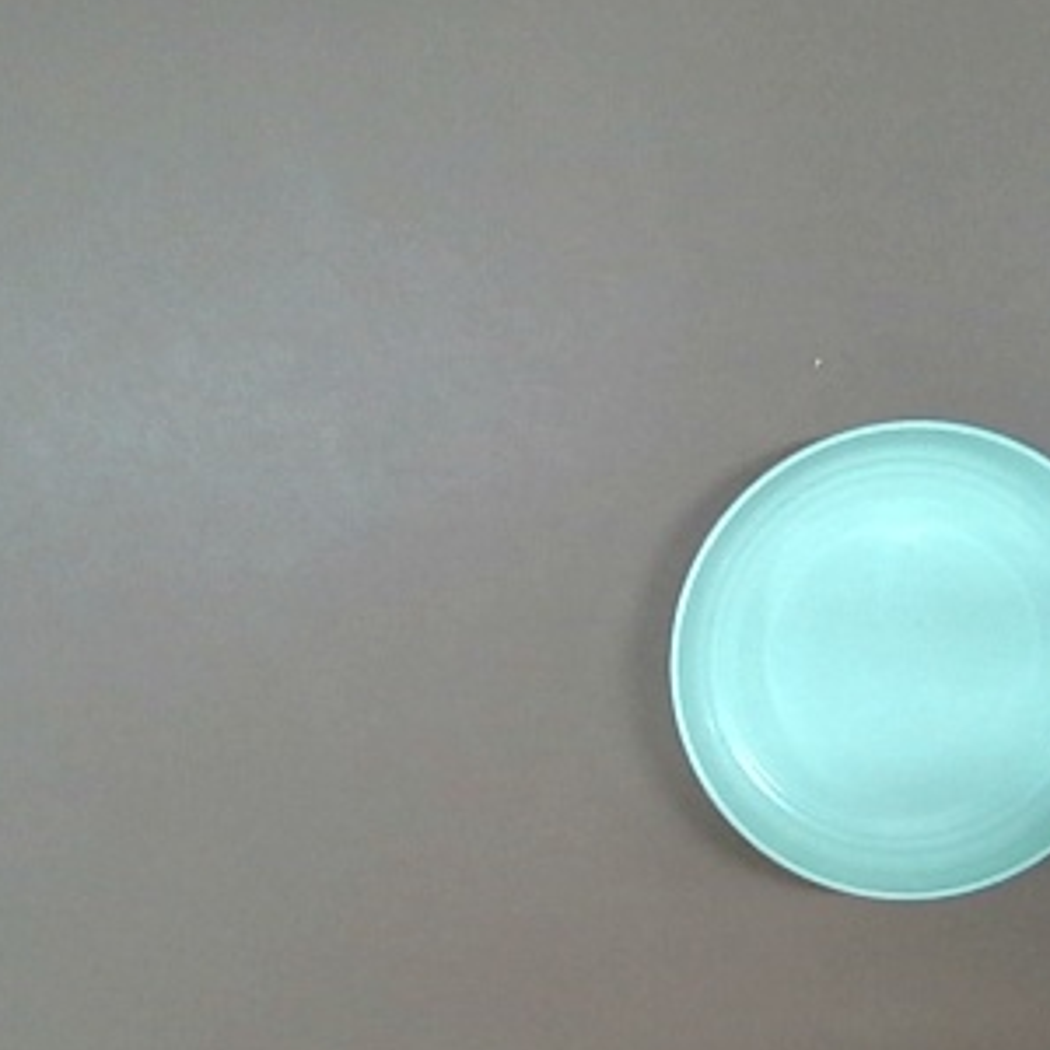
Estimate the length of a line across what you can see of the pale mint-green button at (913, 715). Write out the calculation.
True span ≈ 18.4 cm
Edges: (913, 421), (913, 897)
Span in pixels = 897 - 421 = 476 px
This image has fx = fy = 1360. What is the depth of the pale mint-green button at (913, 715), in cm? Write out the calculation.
Distance = focal length · true span / span in pixels = 1360 · 18.4 / 476 = 52.6 cm
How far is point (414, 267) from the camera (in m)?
0.53
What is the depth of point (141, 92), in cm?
51.9
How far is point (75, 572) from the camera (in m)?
0.55
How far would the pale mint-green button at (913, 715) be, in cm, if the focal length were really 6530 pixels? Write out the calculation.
Distance = focal length · true span / span in pixels = 6530 · 18.4 / 476 = 252.4 cm
